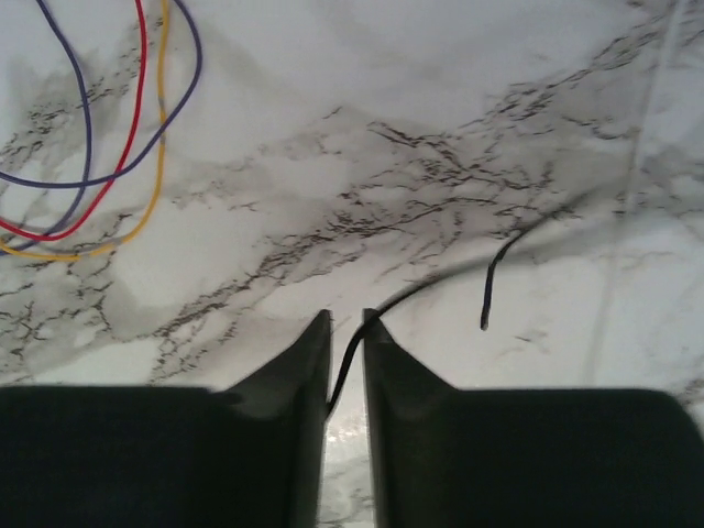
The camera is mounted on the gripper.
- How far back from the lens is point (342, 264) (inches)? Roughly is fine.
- From the viewpoint of this photo, point (342, 264) is 7 inches away.
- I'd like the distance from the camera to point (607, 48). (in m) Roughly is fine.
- The estimated depth of point (607, 48) from the camera is 0.17 meters.
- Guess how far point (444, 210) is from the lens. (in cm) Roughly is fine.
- The range from the camera to point (444, 210) is 18 centimeters.
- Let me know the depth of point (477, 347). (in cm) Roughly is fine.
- The camera sees point (477, 347) at a depth of 19 centimeters.
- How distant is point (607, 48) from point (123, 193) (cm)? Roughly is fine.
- The estimated distance from point (607, 48) to point (123, 193) is 21 centimeters.
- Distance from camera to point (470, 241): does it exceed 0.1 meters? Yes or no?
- yes
